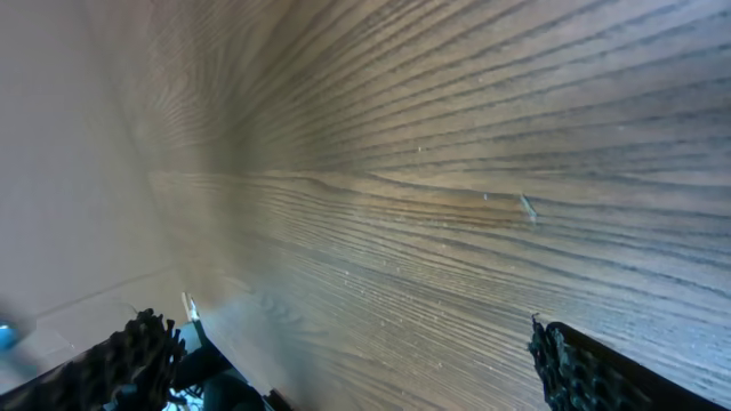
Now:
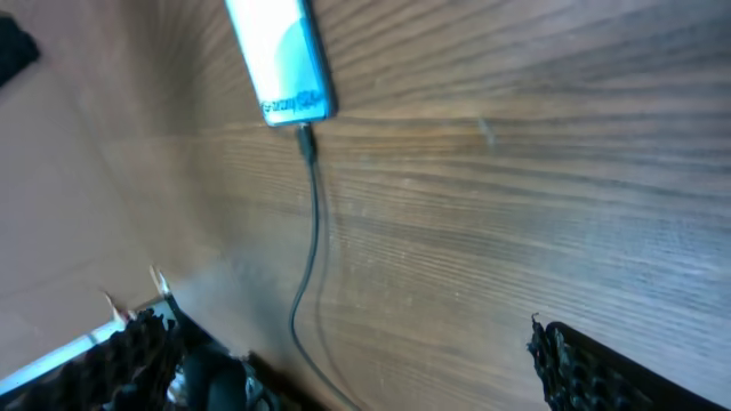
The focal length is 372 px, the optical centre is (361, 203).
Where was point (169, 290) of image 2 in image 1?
[198, 317]
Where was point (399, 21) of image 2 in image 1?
[443, 95]
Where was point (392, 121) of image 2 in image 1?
[431, 187]
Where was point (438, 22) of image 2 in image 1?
[482, 100]
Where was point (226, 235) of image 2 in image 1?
[257, 273]
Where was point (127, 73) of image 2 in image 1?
[180, 113]
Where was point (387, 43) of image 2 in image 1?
[430, 115]
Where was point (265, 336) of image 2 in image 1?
[287, 375]
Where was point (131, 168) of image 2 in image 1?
[174, 198]
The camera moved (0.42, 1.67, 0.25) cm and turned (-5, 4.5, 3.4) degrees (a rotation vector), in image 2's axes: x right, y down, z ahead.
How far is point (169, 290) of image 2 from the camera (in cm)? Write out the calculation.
In image 1: (198, 317)
Lens distortion: small
Without the rotation = (198, 317) rotated by (5, -4.5, -3.4) degrees = (173, 296)
Disparity in y = 296 - 290 = 6 px, too small to triangulate
Estimated depth ≈ 87.6 cm
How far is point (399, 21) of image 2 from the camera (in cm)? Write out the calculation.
In image 1: (443, 95)
Lens distortion: small
Without the rotation = (443, 95) rotated by (5, -4.5, -3.4) degrees = (407, 57)
Disparity in y = 57 - 21 = 36 px
Pixels from centre = 57 - 203 = -146 px
Depth = (focal length × move down - pixels from centre × move ahead) / disparity = (372 × 1.67 - (-146) × 0.25) / 36 = (621.24 - (-36.5)) / 36 = 657.74 / 36 = 18.3 cm
